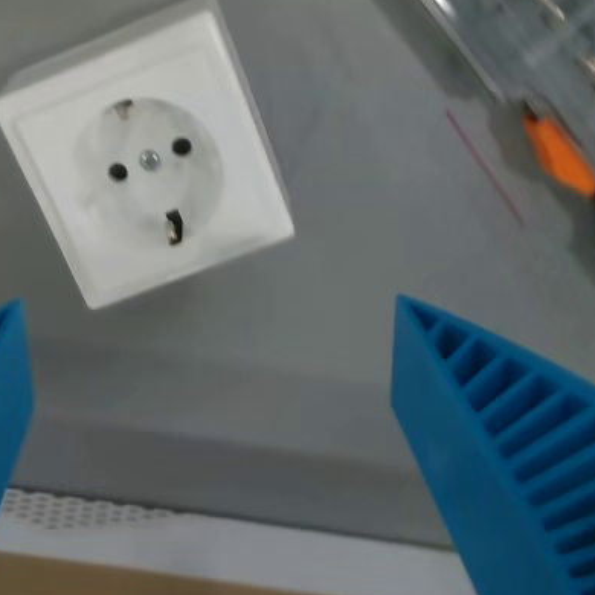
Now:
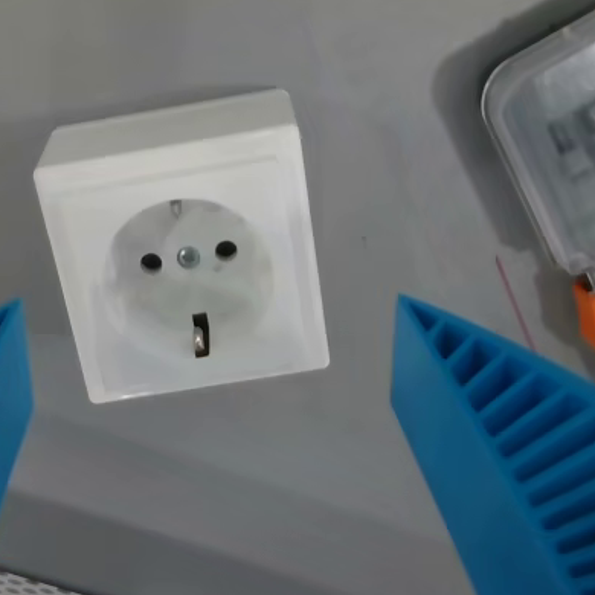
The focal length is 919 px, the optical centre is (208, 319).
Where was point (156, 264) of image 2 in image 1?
[123, 174]
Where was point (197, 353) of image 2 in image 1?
[171, 242]
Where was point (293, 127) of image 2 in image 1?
[212, 12]
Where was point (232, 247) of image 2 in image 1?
[187, 144]
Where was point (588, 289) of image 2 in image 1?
[534, 120]
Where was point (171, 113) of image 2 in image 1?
[112, 36]
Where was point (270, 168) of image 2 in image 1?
[196, 56]
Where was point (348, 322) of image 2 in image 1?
[321, 201]
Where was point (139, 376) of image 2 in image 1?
[125, 274]
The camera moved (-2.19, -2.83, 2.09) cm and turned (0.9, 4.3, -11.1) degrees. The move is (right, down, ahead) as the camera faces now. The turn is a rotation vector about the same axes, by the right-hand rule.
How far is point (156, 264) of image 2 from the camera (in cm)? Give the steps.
Same point in image 1: (123, 174)
Lens distortion: small
Without the rotation = (123, 174) rotated by (-0.9, -4.3, 11.1) degrees = (82, 167)
Shift in y = 167 − 264 = -97 px
Pixels from centre = 167 − 319 = -152 px
Depth = (focal length × move down − pixels from centre × move ahead) ÷ shift = (919 × (-2.83) − (-152) × 2.09) ÷ (-97) = (-2600.77 − (-317.68)) ÷ (-97) = -2283.09 ÷ (-97) = 23.5 cm
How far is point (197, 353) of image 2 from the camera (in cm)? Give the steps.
Same point in image 1: (171, 242)
Lens distortion: small
Without the rotation = (171, 242) rotated by (-0.9, -4.3, 11.1) degrees = (116, 244)
Shift in y = 244 − 353 = -109 px
Pixels from centre = 244 − 319 = -75 px
Depth = (focal length × move down − pixels from centre × move ahead) ÷ shift = (919 × (-2.83) − (-75) × 2.09) ÷ (-109) = (-2600.77 − (-156.75)) ÷ (-109) = -2444.02 ÷ (-109) = 22.4 cm
